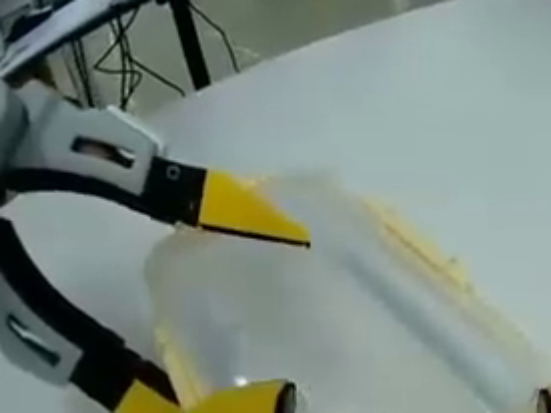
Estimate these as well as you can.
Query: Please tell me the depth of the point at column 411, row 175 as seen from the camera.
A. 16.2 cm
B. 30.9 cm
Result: B
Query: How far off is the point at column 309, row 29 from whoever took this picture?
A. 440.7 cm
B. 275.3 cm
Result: B
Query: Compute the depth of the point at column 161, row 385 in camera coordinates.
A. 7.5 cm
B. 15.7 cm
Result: B
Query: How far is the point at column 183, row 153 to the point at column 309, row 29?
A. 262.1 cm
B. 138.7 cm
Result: A
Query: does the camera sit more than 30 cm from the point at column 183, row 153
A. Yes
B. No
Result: A
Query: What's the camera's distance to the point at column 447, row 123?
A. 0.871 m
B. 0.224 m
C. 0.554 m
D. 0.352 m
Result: D
